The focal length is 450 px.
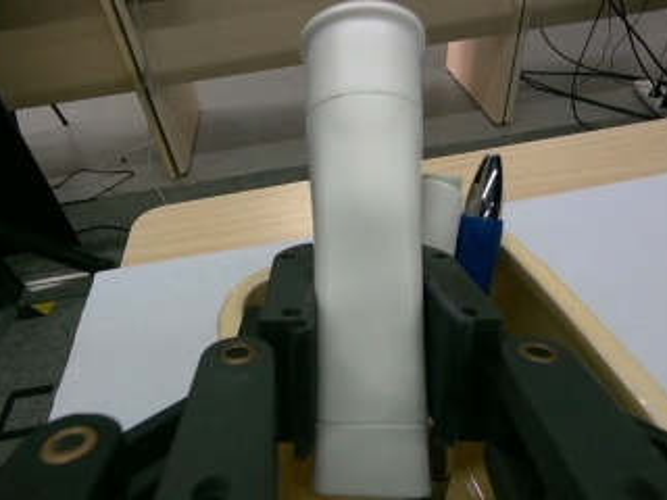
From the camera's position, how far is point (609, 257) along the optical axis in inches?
10.41

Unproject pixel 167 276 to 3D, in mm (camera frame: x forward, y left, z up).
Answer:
(288, 107, -17)

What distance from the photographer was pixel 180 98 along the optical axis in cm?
174.0

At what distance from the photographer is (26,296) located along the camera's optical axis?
4.056 feet

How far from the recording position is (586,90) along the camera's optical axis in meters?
1.714

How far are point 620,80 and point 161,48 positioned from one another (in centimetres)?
166.6

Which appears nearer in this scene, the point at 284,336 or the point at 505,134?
the point at 284,336

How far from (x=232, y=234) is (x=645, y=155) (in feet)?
1.093

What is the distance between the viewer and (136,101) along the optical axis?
2.178 m

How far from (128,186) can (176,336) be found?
1.562 metres

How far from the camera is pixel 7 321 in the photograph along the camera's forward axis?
1.187 meters

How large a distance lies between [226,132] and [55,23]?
70.2 centimetres

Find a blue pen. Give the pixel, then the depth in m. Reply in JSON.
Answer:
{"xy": [476, 236], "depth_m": 0.114}

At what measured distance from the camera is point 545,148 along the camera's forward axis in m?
0.387

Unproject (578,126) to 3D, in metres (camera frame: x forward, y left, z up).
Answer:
(1.574, -0.845, 0.429)

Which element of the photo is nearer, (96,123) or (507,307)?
(507,307)

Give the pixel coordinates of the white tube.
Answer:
(367, 240)

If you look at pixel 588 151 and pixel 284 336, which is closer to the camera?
pixel 284 336

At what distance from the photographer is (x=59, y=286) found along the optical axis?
1.242 m
